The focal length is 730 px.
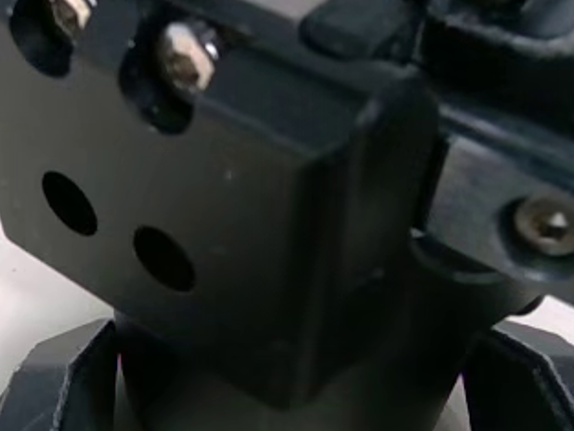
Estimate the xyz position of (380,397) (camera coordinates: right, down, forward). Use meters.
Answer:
(0.009, 0.018, 0.069)

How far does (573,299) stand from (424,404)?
27 mm

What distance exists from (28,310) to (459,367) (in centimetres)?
6.5

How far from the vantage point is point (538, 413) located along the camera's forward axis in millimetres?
71

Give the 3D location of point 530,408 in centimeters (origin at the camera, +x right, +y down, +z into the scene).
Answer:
(2.4, 1.9, 7.2)

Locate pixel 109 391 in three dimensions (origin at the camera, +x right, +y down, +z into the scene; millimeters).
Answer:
(-21, 20, 80)

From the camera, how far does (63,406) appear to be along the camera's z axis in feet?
0.214

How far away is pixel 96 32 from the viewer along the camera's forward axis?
52mm

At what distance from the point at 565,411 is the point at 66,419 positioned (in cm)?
4.7

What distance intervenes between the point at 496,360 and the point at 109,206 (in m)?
0.047

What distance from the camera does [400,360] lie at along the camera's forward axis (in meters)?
0.065

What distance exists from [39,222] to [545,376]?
0.050 m

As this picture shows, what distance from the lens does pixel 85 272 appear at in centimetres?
6.1

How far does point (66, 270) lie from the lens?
0.062 metres

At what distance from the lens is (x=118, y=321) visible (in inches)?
3.16

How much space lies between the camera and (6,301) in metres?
0.107

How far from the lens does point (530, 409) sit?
72 millimetres
